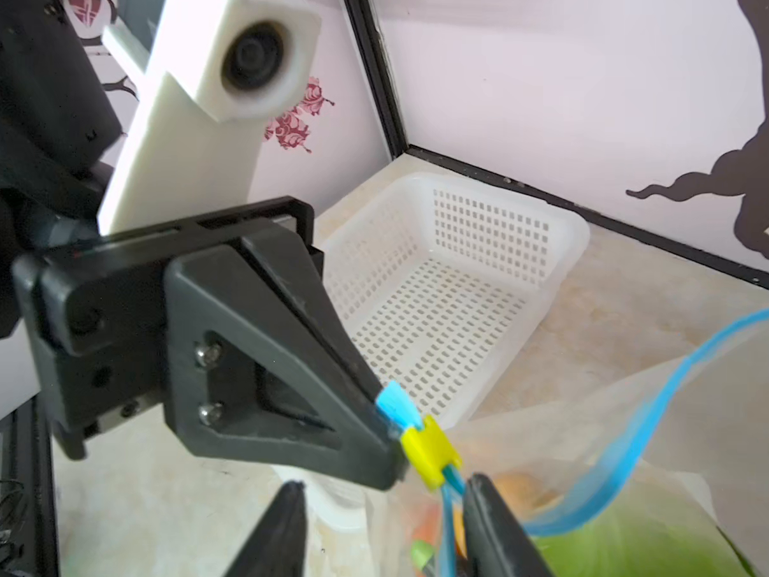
<question>What is the forward (approach-axis) distance from the jaw tips to the bag near (x=768, y=499)? Tell me briefly.</question>
<answer>Approx. 14.3 cm.</answer>
<question>Quick one: lateral offset from the jaws to the bag near (x=768, y=499)? Answer in a sentence.</question>
<answer>My estimate is 29.0 cm right.</answer>
<question>In the gripper frame, how far must I translate up or down so I'm aligned with the bag near (x=768, y=499)? Answer in a sentence.</question>
<answer>Nudge it 20.9 cm down.</answer>
